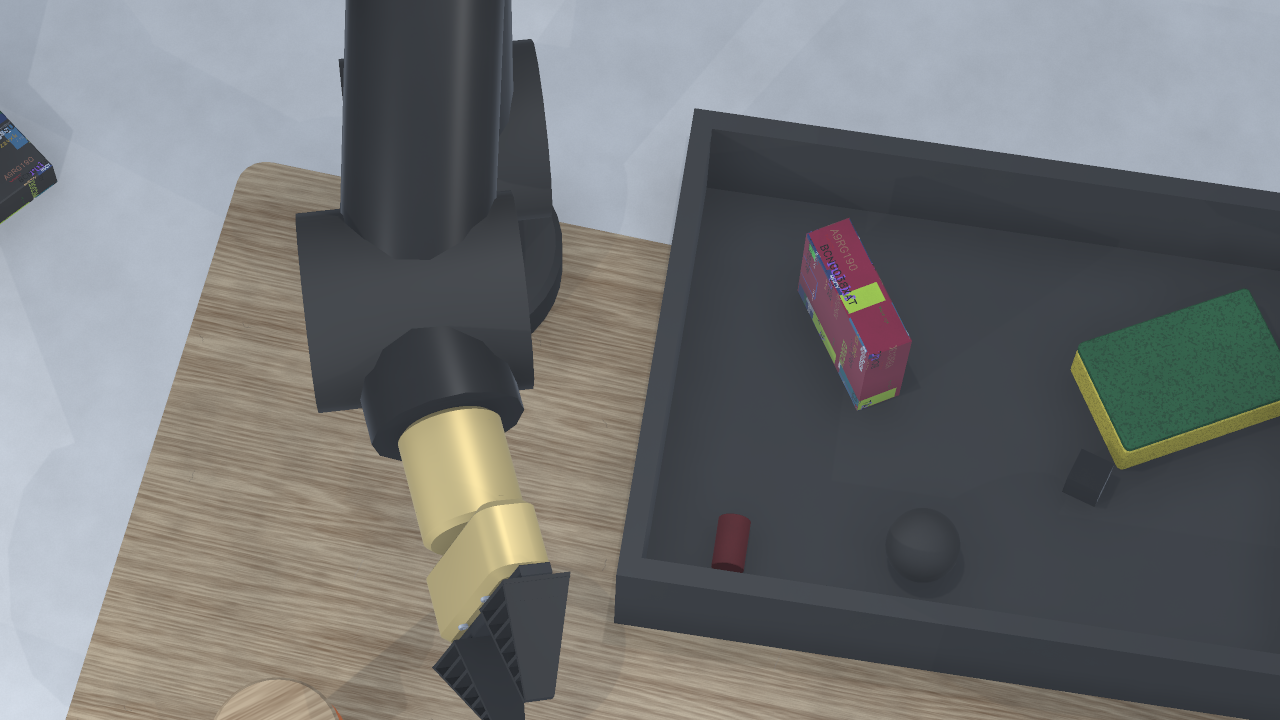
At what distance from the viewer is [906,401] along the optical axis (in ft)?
5.93

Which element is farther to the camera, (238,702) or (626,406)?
(626,406)

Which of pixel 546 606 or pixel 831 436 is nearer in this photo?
pixel 546 606

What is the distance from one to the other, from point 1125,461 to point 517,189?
0.40 metres

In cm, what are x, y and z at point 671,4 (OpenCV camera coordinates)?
(2.0, -22.4, 192.5)

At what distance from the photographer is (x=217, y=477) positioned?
70.01 inches

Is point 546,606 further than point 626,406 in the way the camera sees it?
No

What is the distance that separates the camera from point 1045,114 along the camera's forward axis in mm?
1897

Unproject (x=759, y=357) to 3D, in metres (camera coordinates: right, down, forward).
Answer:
(0.071, -0.001, 1.817)

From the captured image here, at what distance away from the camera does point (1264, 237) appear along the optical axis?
1.82 metres

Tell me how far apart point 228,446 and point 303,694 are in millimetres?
239

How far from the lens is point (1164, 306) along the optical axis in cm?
183.8

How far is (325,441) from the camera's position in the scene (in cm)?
179.0

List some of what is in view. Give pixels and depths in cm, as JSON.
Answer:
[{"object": "cylinder", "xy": [731, 543], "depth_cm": 174.5}]

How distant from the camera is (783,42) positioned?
6.283 ft

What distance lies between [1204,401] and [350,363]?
555mm

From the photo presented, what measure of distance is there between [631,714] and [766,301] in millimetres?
272

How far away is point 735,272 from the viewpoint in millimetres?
1841
